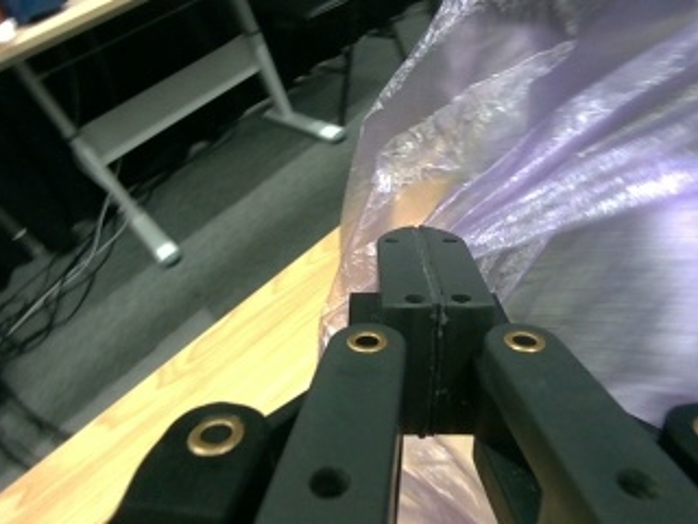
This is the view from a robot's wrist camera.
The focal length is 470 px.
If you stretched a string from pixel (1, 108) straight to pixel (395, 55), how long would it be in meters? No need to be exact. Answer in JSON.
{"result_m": 1.6}
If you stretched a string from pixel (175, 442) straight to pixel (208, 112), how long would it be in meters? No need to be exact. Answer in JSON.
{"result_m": 2.2}
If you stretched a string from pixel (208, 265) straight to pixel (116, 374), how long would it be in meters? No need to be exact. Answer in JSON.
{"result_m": 0.4}
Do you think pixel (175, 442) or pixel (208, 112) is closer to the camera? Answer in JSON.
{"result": "pixel (175, 442)"}
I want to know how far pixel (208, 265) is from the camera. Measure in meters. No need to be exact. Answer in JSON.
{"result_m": 1.6}
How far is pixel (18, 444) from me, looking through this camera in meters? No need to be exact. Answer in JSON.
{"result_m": 1.3}
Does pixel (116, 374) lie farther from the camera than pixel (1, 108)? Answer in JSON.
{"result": false}
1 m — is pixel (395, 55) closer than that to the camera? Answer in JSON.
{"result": false}
